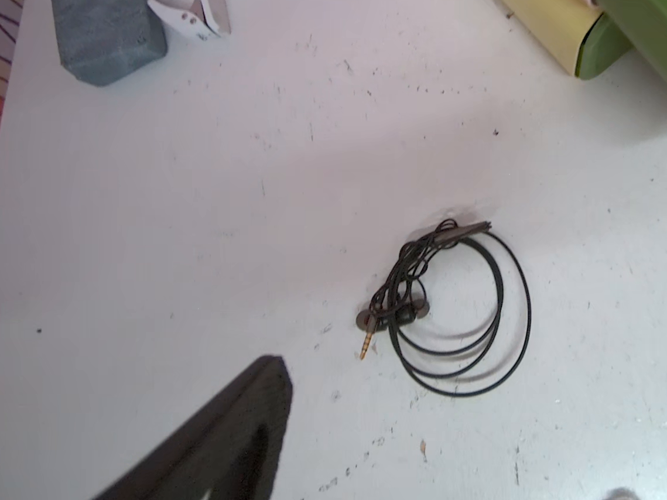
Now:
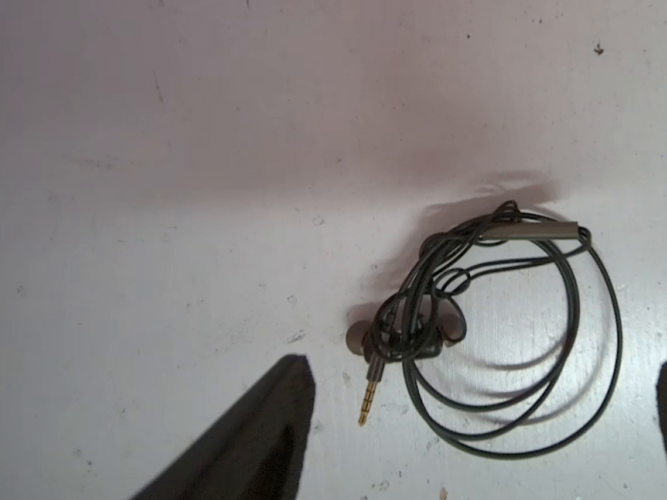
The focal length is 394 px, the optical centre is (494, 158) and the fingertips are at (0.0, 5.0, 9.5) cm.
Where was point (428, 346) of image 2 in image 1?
[405, 314]
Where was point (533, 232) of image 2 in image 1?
[463, 233]
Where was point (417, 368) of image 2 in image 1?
[399, 329]
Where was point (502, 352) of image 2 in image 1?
[457, 326]
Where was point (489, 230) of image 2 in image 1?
[438, 236]
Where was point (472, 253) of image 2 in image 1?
[430, 253]
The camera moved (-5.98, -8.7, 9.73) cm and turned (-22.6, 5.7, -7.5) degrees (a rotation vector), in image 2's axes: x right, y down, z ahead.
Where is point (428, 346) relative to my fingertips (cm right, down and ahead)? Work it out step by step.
In image 1: (405, 314)
Lens distortion: small
With the camera's turn undone = (405, 314) rotated by (22.6, -5.7, 7.5) degrees = (361, 139)
Disparity in y = 139 - 346 = -207 px
Pixels from centre = 139 - 158 = -19 px
Depth = (focal length · move down - pixels from centre · move ahead) / disparity = (394 · (-8.7) - (-19) · 9.73) / (-207) = (-3427.8 - (-184.87)) / (-207) = -3242.93 / (-207) = 15.7 cm
Right of the camera ≈ -2.6 cm
Down from the camera ≈ 7.0 cm
Offset = (right, down, depth) - fingertips = (-2.6, 7.0, 15.7) - (0.0, 5.0, 9.5) = (-2.6, 2.0, 6.2) cm
Is that point where the fingertips would close? no
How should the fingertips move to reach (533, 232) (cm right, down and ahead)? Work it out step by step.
In image 1: (463, 233)
Lens distortion: small
With the camera's turn undone = (463, 233) rotated by (22.6, -5.7, 7.5) degrees = (423, 68)
Disparity in y = 68 - 232 = -164 px
Pixels from centre = 68 - 158 = -90 px
Depth = (focal length · move down - pixels from centre · move ahead) / disparity = (394 · (-8.7) - (-90) · 9.73) / (-164) = (-3427.8 - (-875.7)) / (-164) = -2552.1 / (-164) = 15.6 cm
Right of the camera ≈ 1.5 cm
Down from the camera ≈ 2.7 cm
Offset = (right, down, depth) - fingertips = (1.5, 2.7, 15.6) - (0.0, 5.0, 9.5) = (1.5, -2.3, 6.1) cm
Is that point where the fingertips would close? no
